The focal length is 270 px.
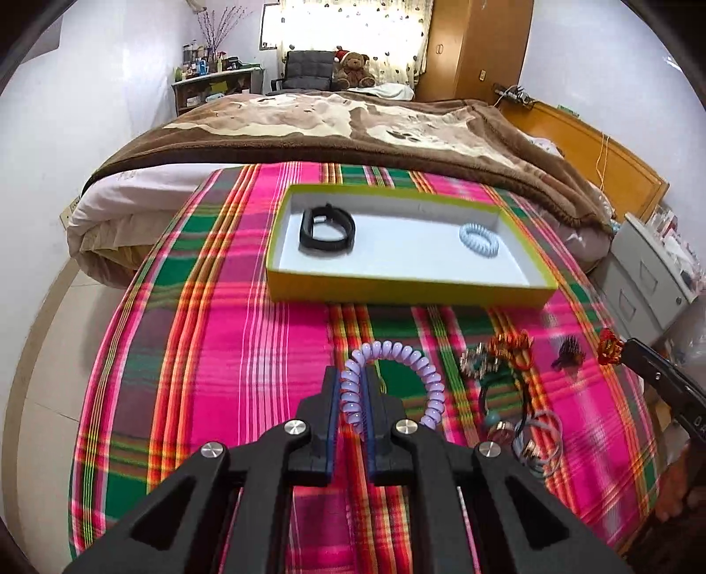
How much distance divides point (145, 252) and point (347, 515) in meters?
0.659

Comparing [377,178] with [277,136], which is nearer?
[377,178]

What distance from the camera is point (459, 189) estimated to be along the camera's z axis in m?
0.400

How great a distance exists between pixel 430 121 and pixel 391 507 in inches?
60.04

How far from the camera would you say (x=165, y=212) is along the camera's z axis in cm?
45.8

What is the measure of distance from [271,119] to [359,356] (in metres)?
0.972

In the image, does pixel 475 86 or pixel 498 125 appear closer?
pixel 498 125

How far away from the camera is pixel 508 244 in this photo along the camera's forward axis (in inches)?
11.93

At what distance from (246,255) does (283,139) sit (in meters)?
0.398

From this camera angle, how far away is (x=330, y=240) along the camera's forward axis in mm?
248

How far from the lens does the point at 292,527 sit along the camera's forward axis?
11.1cm

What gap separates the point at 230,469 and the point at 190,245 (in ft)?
0.821

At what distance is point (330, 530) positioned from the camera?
11.2 centimetres

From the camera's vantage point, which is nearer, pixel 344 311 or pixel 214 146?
pixel 344 311

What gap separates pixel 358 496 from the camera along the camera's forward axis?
128mm

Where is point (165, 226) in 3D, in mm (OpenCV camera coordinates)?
(-400, -170, 477)

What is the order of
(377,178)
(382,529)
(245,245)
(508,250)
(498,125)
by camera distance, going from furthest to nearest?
1. (498,125)
2. (377,178)
3. (508,250)
4. (245,245)
5. (382,529)

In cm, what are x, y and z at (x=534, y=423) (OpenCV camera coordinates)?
(14.4, 9.3, 16.0)

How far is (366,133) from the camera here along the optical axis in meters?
0.810

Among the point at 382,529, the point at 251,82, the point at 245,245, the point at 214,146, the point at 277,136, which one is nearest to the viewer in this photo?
the point at 382,529

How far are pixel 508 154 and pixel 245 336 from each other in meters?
1.345

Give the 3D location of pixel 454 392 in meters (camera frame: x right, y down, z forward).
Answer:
(0.076, 0.063, 0.178)

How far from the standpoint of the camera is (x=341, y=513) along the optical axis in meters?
0.120
